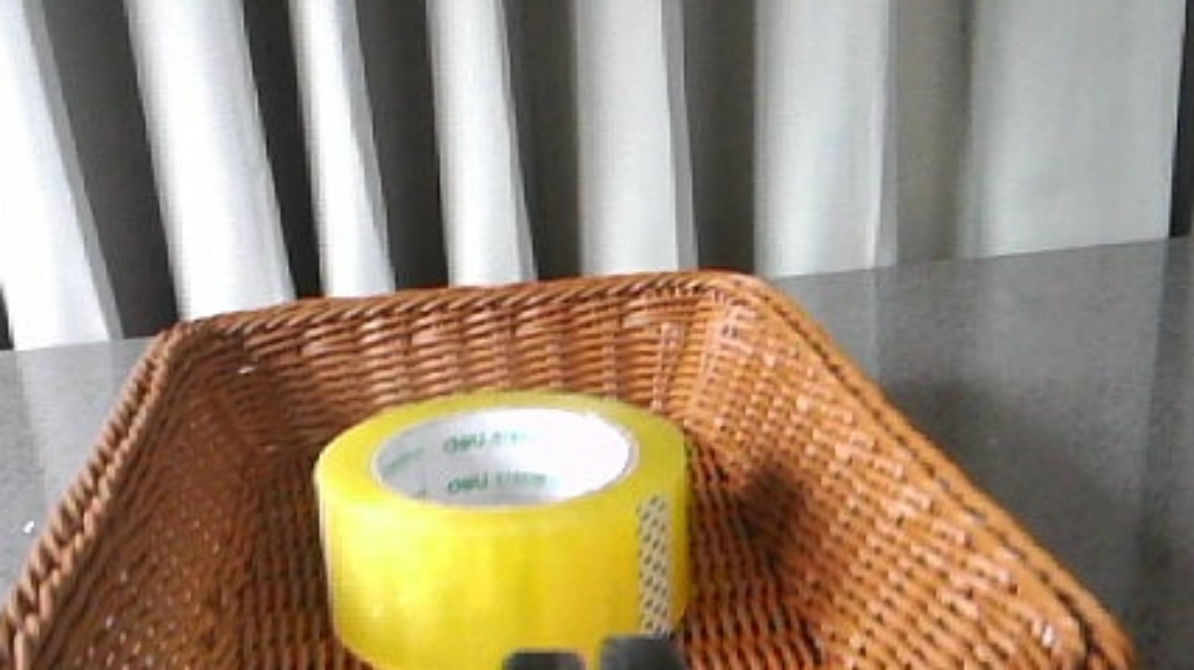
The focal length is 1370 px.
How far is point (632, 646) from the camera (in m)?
0.11
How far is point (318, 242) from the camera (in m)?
0.78
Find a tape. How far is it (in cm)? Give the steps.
Position in the image: (494, 528)
Edge pixels: (327, 559), (688, 514)
Span in the image = √((688 − 327)² + (559 − 514)²) = 364 px
Real span ≈ 10.5 cm
Distance = focal length × real span / span in the image = 1370 × 10.5 / 364 = 39.5 cm
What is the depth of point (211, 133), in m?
0.73
